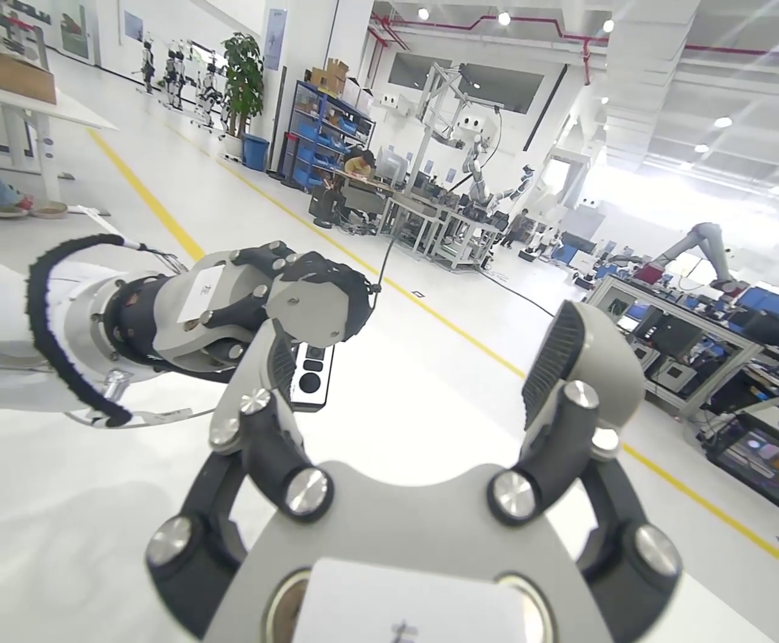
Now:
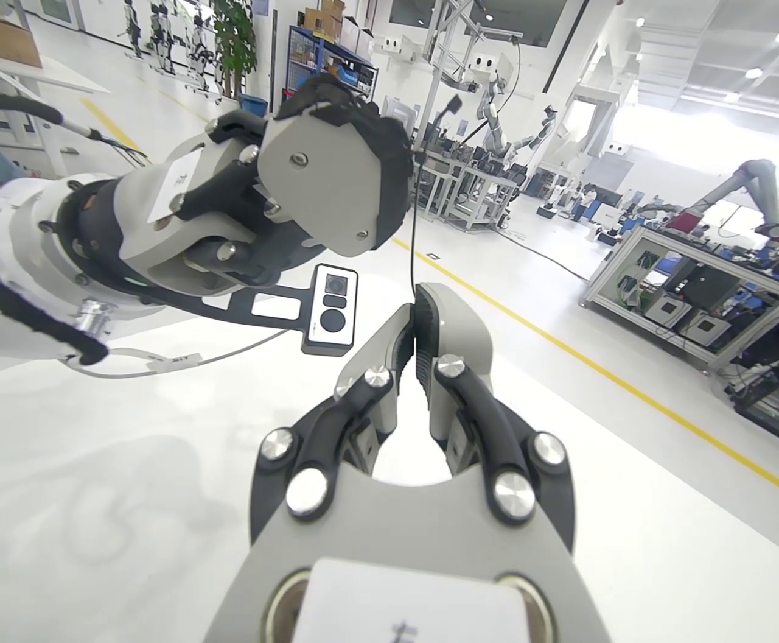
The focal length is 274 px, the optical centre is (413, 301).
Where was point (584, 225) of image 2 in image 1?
[562, 269]
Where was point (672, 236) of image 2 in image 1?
[638, 286]
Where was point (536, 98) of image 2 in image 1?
[517, 155]
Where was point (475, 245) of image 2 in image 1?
[459, 284]
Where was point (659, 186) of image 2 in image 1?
[629, 237]
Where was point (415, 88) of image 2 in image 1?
[409, 138]
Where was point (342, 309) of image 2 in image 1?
[318, 372]
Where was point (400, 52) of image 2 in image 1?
[396, 108]
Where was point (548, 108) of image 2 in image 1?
[526, 167]
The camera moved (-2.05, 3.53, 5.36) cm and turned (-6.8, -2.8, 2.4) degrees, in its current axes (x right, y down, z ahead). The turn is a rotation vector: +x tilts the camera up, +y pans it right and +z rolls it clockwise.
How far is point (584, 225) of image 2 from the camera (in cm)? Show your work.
In image 1: (562, 269)
Lens distortion: small
Without the rotation = (562, 269) rotated by (6.8, 2.8, -2.4) degrees = (581, 227)
Parallax in x = 581 - 584 = -3 px, too small to triangulate
Depth by eye: about 627.6 cm
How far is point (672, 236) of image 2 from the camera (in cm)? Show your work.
In image 1: (638, 286)
Lens distortion: small
Without the rotation = (638, 286) rotated by (6.8, 2.8, -2.4) degrees = (664, 241)
Parallax in x = 664 - 672 = -8 px, too small to triangulate
Depth by eye: about 251.1 cm
